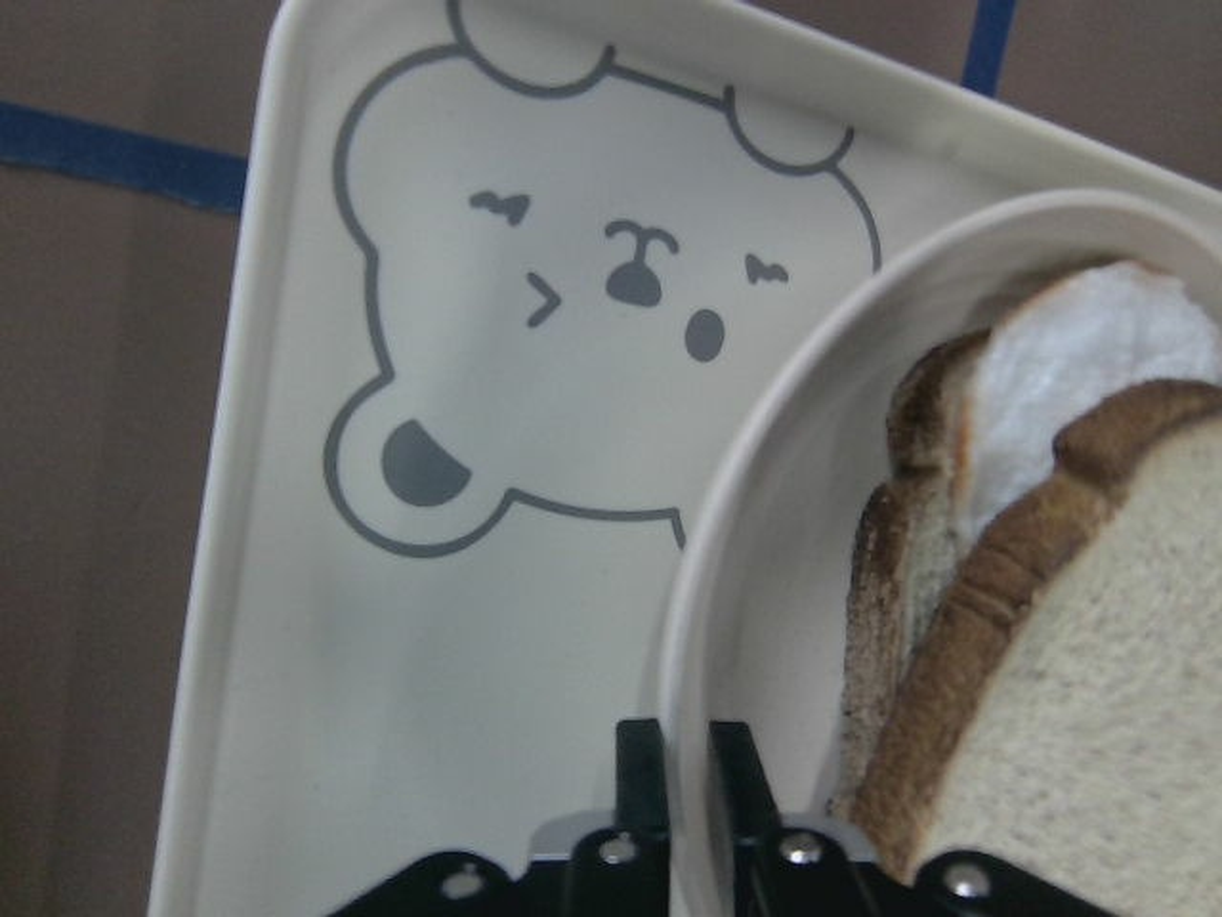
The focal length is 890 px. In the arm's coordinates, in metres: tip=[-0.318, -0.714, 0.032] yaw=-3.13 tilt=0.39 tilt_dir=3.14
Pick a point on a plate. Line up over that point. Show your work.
Plate: pixel (753, 654)
Spot straight below the gripper: (619, 717)
Offset right in the picture ≈ 0.025 m
Offset up in the picture ≈ 0.014 m
Picture right, in the arm's axes = (cos(yaw), sin(yaw)) = (cos(-3.13), sin(-3.13)) = (-1.000, -0.012)
Picture up, in the arm's axes = (-sin(yaw), cos(yaw)) = (0.012, -1.000)
Move = offset right × picture right + offset up × picture up = 0.025 × (-1.000, -0.012) + 0.014 × (0.012, -1.000) = (-0.025, -0.014) m
Goal = tip + move = (-0.318, -0.714) + (-0.025, -0.014) = (-0.343, -0.728) m
Distance to move = √((-0.025)² + (-0.014)²) = 0.029 m
Lined up before moving (within 0.02 m)? 0.029 ≥ 0.02, so no
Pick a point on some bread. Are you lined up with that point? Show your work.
Bread: pixel (1051, 740)
Spot straight below the gripper: (619, 717)
Offset right in the picture ≈ 0.074 m
Offset up in the picture ≈ -0.002 m
Picture right, in the arm's axes = (cos(yaw), sin(yaw)) = (cos(-3.13), sin(-3.13)) = (-1.000, -0.012)
Picture up, in the arm's axes = (-sin(yaw), cos(yaw)) = (0.012, -1.000)
Move = offset right × picture right + offset up × picture up = 0.074 × (-1.000, -0.012) + (-0.002) × (0.012, -1.000) = (-0.074, 0.001) m
Goal = tip + move = (-0.318, -0.714) + (-0.074, 0.001) = (-0.392, -0.713) m
Distance to move = √((-0.074)² + 0.001²) = 0.074 m
Lined up (within 0.02 m)? 0.074 ≥ 0.02, so no
